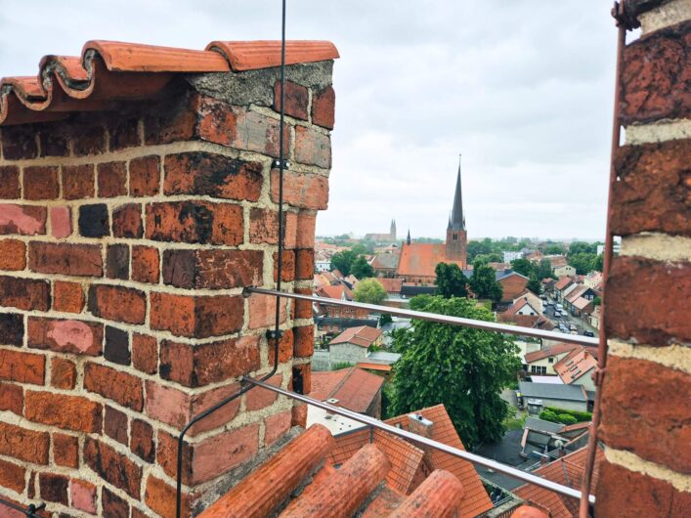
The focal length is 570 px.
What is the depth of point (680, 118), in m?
0.98
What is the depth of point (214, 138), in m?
1.15
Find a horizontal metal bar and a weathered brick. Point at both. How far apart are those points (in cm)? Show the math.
Horizontal metal bar: at (436, 319), depth ≈ 107.3 cm
Weathered brick: at (206, 455), depth ≈ 115.9 cm
Difference across the image ≈ 53.3 cm
Depth difference = 115.9 - 107.3 = 8.6 cm
Distance = √(difference across the image² + depth difference²) = √(53.3² + 8.6²) = 54.0 cm
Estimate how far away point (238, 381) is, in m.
1.18
